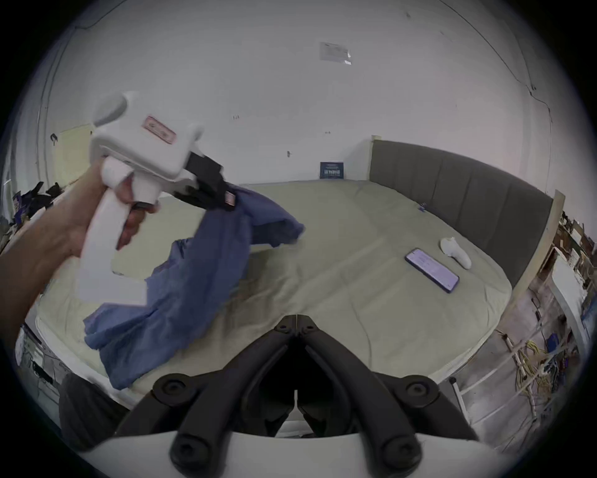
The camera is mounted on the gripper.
Along the camera's viewing axis, the surface at (443, 304) is 28.9 centimeters out.
The surface at (380, 262) is at a depth of 41.9 centimeters.
Comparing the surface at (247, 158) with the surface at (352, 318), the nearer to the camera is the surface at (352, 318).
The surface at (296, 149) sits 109.7 centimeters from the camera.
The z-distance from the camera to the surface at (332, 241) is 49.7 centimeters.
A straight line from the surface at (380, 262) to the surface at (332, 241) would be 14.6 centimeters long.
Seen from the camera, the surface at (420, 187) lies at a depth of 66.3 centimeters.
